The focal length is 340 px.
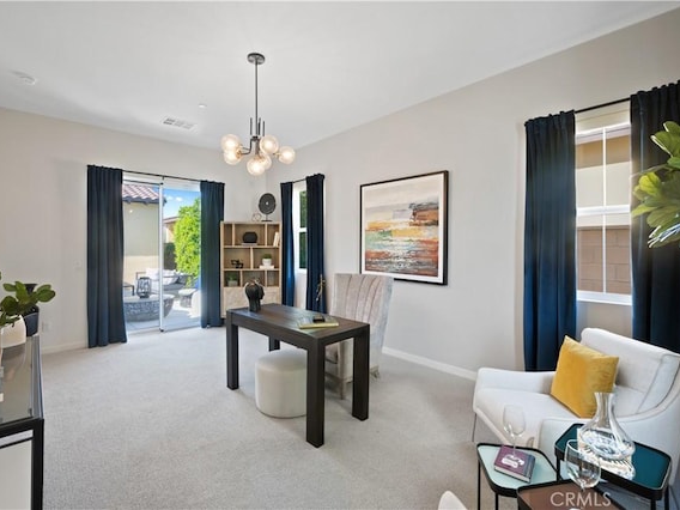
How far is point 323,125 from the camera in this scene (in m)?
4.56

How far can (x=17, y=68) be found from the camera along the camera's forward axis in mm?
3058

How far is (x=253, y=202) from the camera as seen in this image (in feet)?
20.3

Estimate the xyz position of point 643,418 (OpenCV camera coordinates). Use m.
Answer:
(1.47, 0.79, 1.69)

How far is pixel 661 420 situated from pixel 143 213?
5.91 meters

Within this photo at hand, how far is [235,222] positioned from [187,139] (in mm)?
1411

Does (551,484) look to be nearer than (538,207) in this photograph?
Yes

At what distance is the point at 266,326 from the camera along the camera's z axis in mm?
2759

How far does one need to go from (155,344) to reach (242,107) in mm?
3282

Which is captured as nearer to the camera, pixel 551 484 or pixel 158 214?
pixel 551 484

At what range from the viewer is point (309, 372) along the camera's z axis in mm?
2304

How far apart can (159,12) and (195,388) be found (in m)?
3.04

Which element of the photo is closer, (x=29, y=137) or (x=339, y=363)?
(x=339, y=363)

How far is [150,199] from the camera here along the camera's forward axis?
5.19m

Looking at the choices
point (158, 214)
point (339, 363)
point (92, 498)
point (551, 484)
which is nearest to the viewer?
point (551, 484)

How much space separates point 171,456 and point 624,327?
10.8 feet

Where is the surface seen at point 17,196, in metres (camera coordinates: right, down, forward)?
(-3.84, -0.69, 3.96)

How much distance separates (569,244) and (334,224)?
291 cm

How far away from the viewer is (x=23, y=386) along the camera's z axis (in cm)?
129

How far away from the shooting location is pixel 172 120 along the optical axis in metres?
4.32

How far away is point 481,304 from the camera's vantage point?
3.35m

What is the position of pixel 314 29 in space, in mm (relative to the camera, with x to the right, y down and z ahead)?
(-195, -1695, 2556)

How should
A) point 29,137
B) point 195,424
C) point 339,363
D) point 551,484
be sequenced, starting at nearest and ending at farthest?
1. point 551,484
2. point 195,424
3. point 339,363
4. point 29,137
